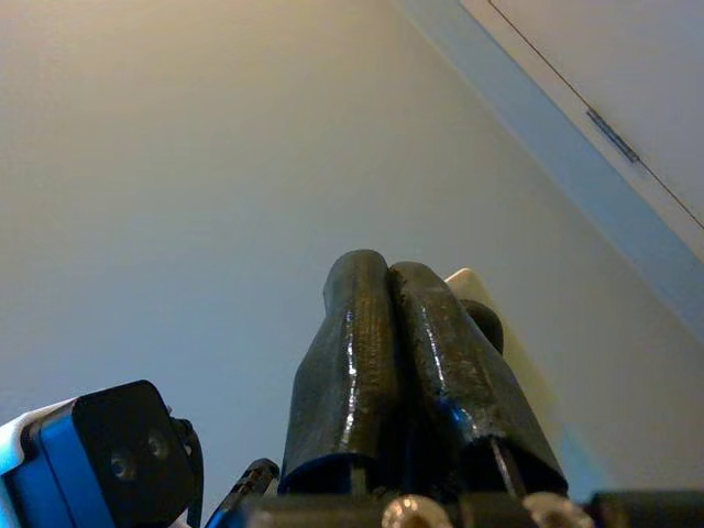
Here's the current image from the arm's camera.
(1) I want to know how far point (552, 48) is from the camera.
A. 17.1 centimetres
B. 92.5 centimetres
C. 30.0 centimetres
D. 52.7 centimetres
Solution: B
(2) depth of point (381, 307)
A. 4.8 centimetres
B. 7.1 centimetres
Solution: B
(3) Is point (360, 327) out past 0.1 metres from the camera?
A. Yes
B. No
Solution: B
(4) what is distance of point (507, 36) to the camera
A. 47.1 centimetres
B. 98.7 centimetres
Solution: B
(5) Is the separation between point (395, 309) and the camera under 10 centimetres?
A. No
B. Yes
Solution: B
